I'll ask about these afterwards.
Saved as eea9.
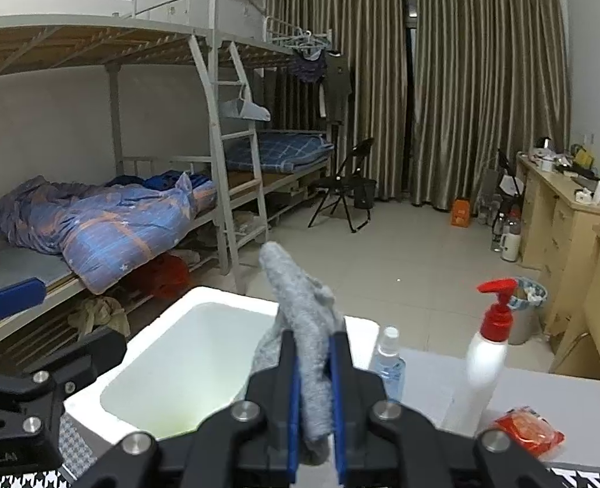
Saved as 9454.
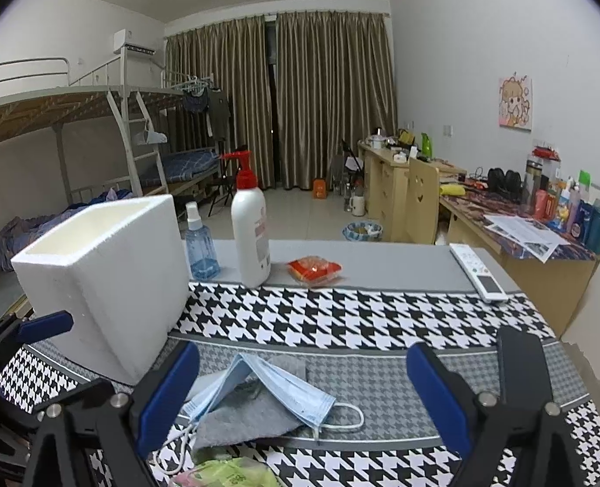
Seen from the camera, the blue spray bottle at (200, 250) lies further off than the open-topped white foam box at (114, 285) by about 0.19 m.
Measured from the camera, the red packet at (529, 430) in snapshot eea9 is 0.28 m away.
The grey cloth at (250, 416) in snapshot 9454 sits 0.19 m from the camera.
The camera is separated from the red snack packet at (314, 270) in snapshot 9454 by 0.38 m.
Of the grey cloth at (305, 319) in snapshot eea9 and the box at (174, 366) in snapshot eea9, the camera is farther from the box.
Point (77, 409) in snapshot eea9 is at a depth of 0.17 m.
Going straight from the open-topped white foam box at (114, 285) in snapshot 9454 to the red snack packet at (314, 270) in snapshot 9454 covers 0.26 m.
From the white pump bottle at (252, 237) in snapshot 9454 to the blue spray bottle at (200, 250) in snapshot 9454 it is 0.10 m.
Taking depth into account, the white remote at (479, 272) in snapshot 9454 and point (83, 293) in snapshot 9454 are 0.51 m apart.
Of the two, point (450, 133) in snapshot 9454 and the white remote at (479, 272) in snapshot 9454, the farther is point (450, 133) in snapshot 9454.
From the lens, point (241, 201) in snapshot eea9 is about 2.11 m away.
